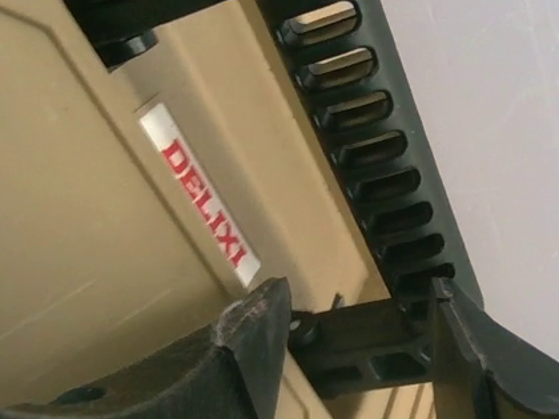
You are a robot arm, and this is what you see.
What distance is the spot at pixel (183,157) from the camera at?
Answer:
It's roughly 6.0 inches from the lens.
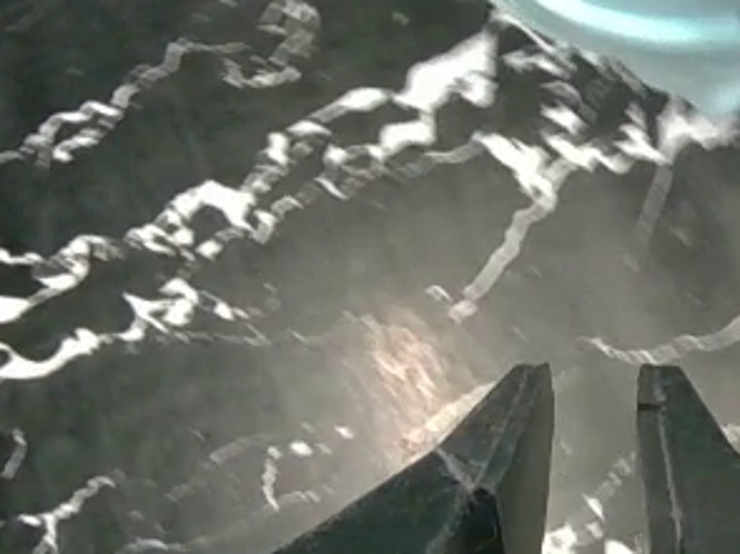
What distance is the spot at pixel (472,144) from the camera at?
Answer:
It's roughly 12.1 inches from the lens.
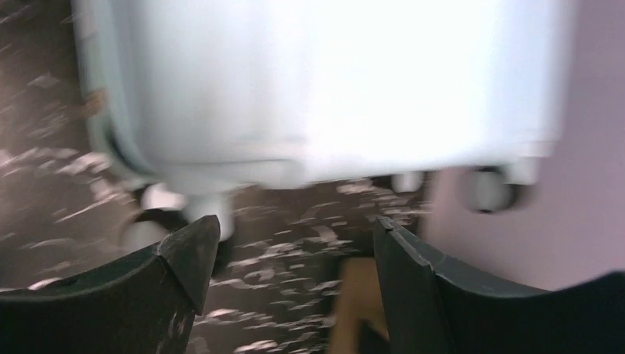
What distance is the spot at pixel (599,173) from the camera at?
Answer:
It's roughly 17.5 inches from the lens.
